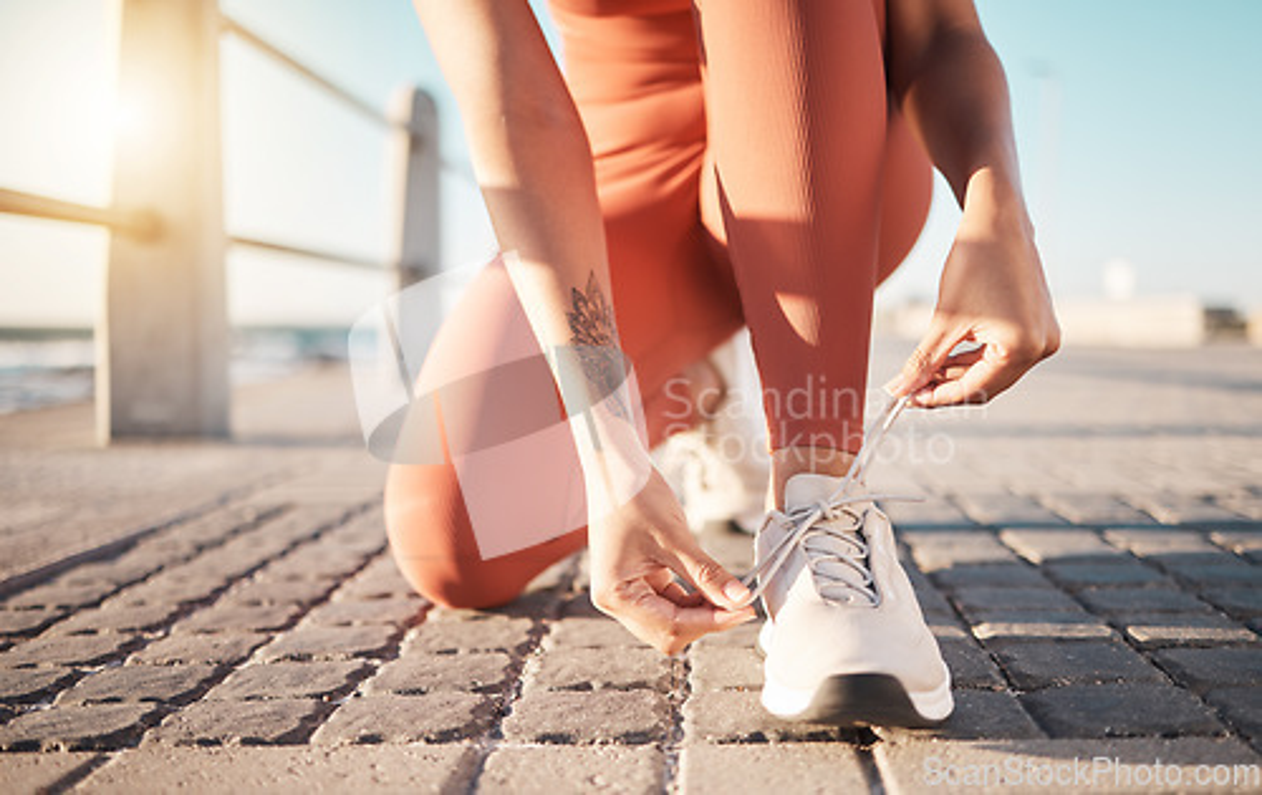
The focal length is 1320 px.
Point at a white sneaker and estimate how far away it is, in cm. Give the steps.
Location: (844, 614)
Edges: (798, 475), (879, 725)
Size in the image = √((879 − 798)² + (725 − 475)²) = 263 px
Real size ≈ 14.1 cm
Distance = focal length × real size / size in the image = 1320 × 14.1 / 263 = 70.8 cm
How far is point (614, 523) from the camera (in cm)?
68.8
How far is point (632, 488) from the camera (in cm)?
69.1
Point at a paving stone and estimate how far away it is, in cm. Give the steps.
Location: (1121, 710)
Edges: (1026, 707), (1222, 725)
Size in the image = √((1222 − 1026)² + (725 − 707)²) = 197 px
Real size ≈ 10.8 cm
Distance = focal length × real size / size in the image = 1320 × 10.8 / 197 = 72.4 cm
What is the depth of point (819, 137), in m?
0.754
